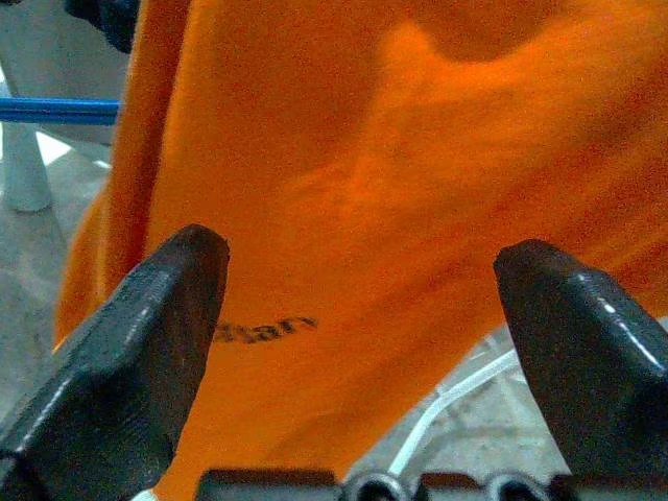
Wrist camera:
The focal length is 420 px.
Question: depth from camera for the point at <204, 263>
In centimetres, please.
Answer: about 8.3 cm

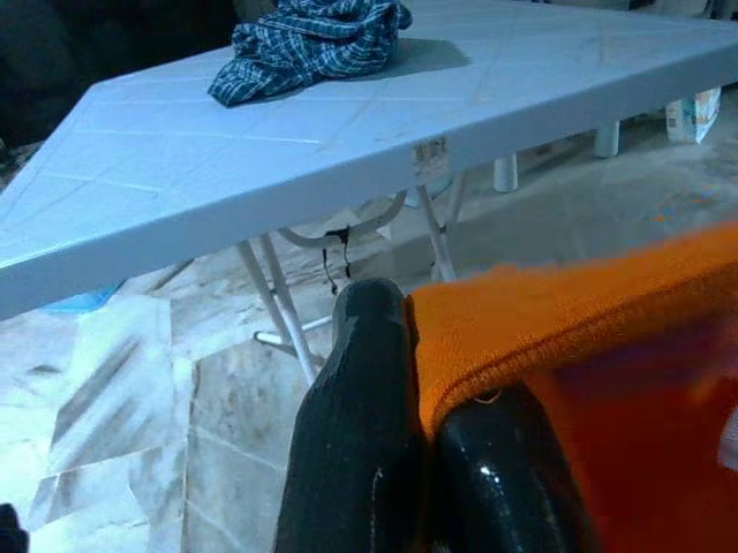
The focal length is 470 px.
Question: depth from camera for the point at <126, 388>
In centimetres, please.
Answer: about 122.1 cm

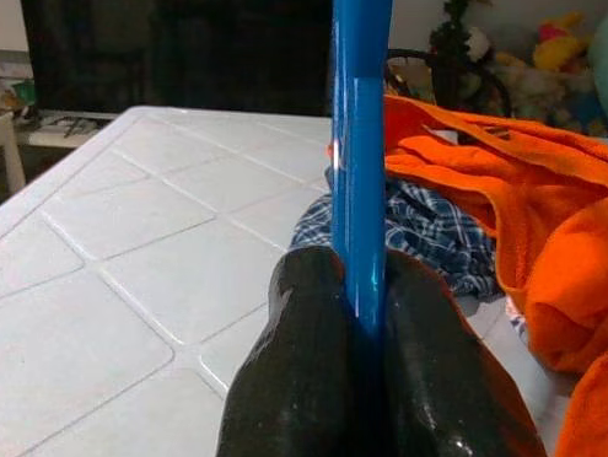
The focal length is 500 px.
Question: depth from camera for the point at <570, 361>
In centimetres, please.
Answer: about 23.0 cm

